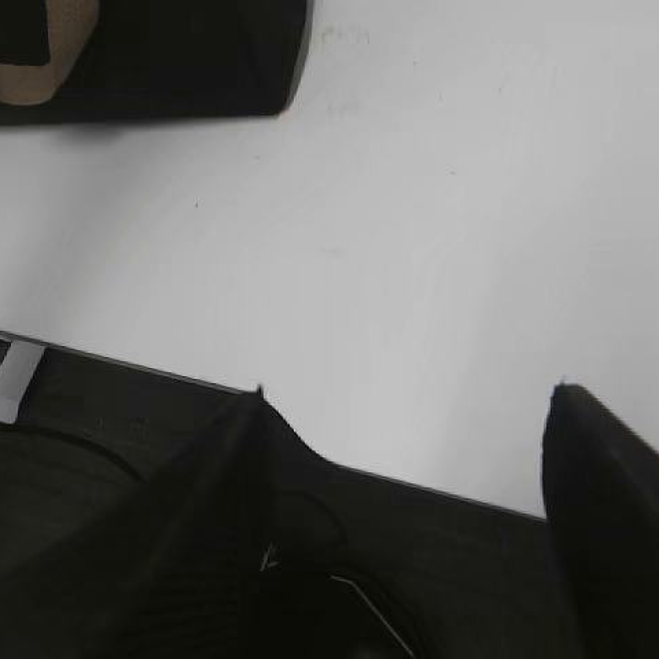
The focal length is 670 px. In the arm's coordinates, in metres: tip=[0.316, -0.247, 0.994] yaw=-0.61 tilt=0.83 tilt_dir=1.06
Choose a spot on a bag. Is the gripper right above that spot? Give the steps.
Bag: at (181, 62)
Spot straight below the gripper: (449, 532)
Error right in the picture ≈ -0.137 m
Error up in the picture ≈ 0.245 m
Picture right, in the arm's axes = (cos(yaw), sin(yaw)) = (cos(-0.61), sin(-0.61)) = (0.820, -0.573)
Picture up, in the arm's axes = (-sin(yaw), cos(yaw)) = (0.573, 0.820)
Move = error right × picture right + error up × picture up = -0.137 × (0.820, -0.573) + 0.245 × (0.573, 0.820) = (0.028, 0.279) m
Goal = tip + move = (0.316, -0.247) + (0.028, 0.279) = (0.344, 0.032) m
Distance to move = √(0.028² + 0.279²) = 0.280 m
Lined up (within 0.02 m)? 0.280 ≥ 0.02, so no
